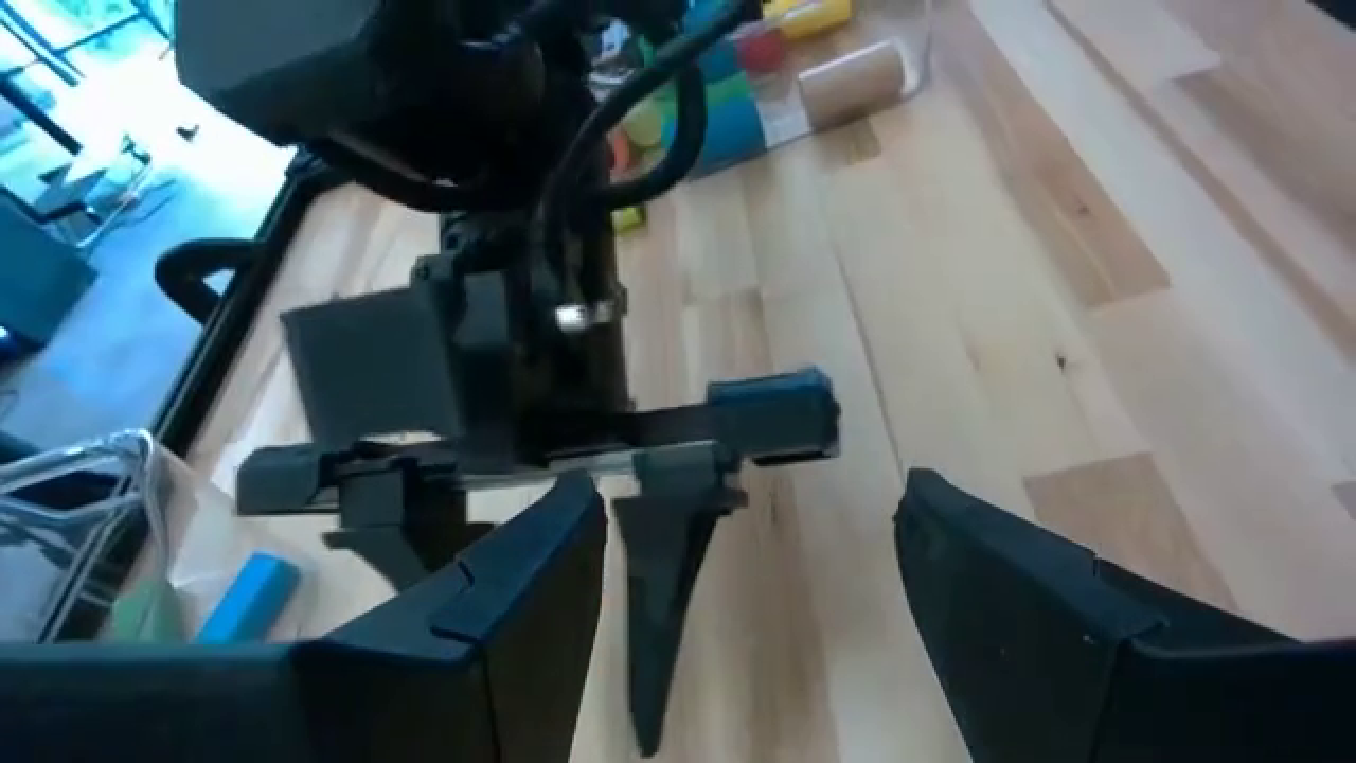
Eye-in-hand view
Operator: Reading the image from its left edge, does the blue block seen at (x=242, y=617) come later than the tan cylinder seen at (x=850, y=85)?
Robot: No
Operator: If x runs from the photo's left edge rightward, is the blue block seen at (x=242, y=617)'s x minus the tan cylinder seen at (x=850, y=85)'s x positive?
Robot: No
